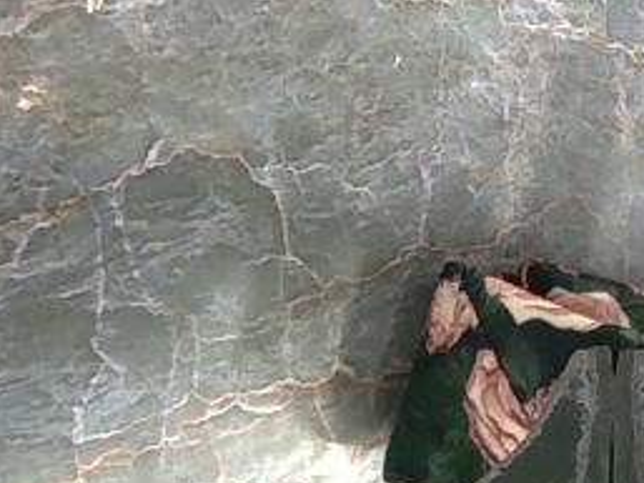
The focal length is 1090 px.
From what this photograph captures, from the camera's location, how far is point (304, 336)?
0.164 metres

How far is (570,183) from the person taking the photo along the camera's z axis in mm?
184

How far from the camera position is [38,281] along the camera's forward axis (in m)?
0.143

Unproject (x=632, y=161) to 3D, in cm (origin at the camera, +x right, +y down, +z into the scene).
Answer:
(5.6, -1.5, 19.2)

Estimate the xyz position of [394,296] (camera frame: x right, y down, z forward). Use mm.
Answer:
(12, 9, 171)

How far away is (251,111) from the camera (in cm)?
15.1

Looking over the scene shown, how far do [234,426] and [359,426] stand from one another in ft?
0.070

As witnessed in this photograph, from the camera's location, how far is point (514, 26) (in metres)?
0.170

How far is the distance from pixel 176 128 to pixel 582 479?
0.074 meters

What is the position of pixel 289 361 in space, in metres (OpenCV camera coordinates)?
(-0.004, 0.017, 0.164)

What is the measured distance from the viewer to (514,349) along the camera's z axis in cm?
15.5

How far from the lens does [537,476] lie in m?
0.096

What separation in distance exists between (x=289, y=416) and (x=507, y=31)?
67 mm

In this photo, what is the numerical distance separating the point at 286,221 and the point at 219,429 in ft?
0.100

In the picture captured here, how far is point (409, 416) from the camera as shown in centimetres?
17.1

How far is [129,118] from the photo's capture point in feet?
0.469
